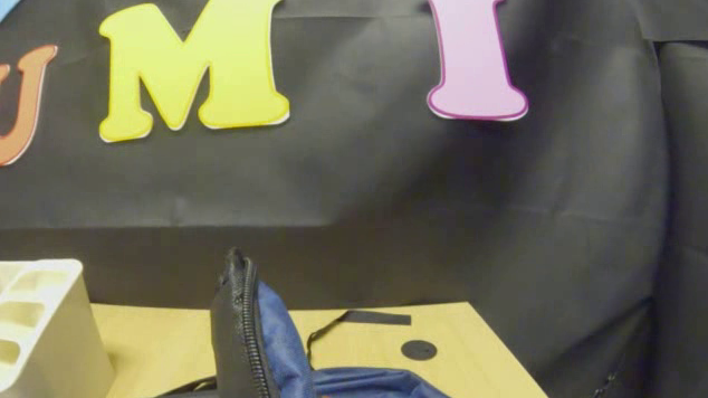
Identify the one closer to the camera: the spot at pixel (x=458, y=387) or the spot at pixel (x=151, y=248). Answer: The spot at pixel (x=458, y=387).
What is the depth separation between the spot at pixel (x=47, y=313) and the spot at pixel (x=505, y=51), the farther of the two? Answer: 0.274 m.
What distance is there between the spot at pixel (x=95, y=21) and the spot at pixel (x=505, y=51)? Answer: 0.744 m.
